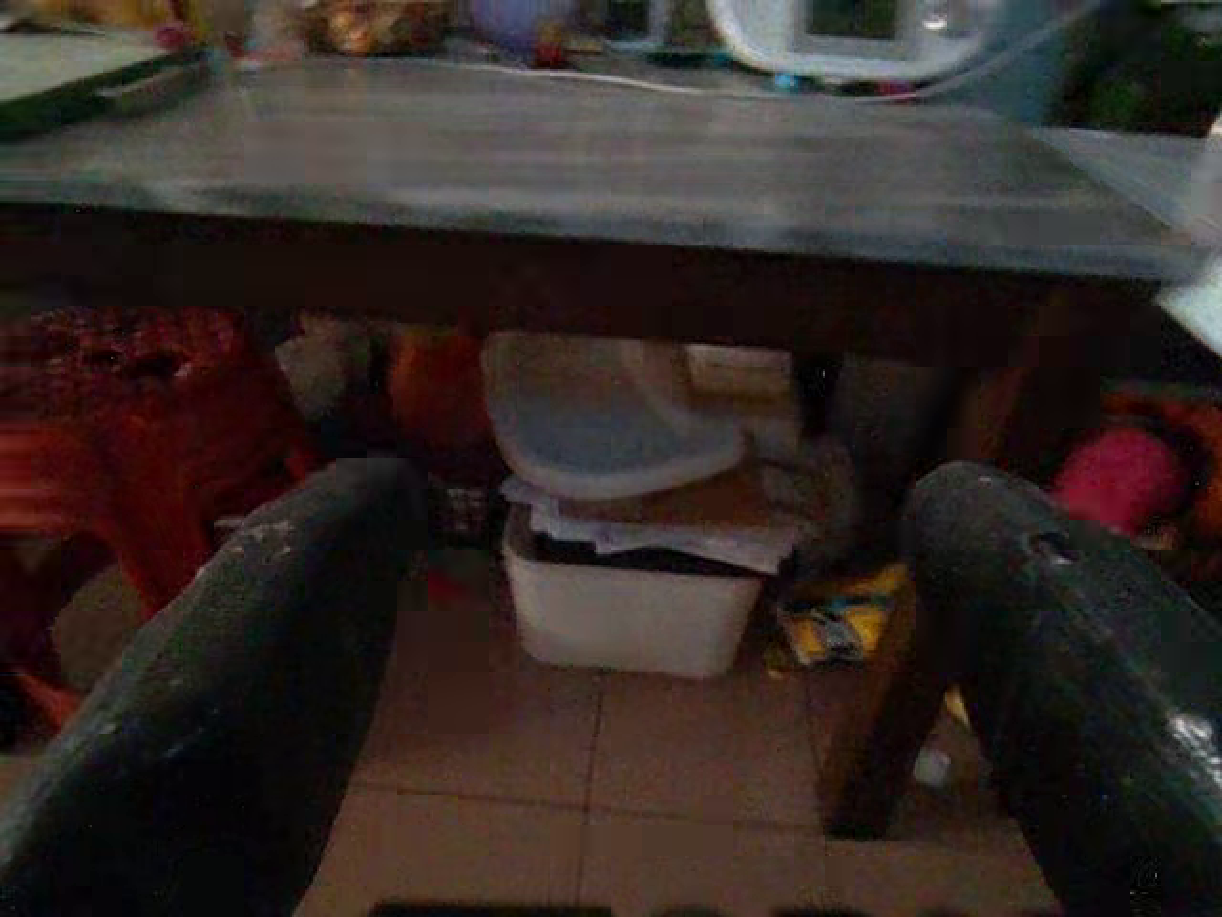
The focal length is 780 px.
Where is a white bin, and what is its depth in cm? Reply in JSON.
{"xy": [631, 595], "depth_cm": 89.1}
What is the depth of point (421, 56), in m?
0.772
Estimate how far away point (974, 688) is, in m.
0.083
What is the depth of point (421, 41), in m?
0.775
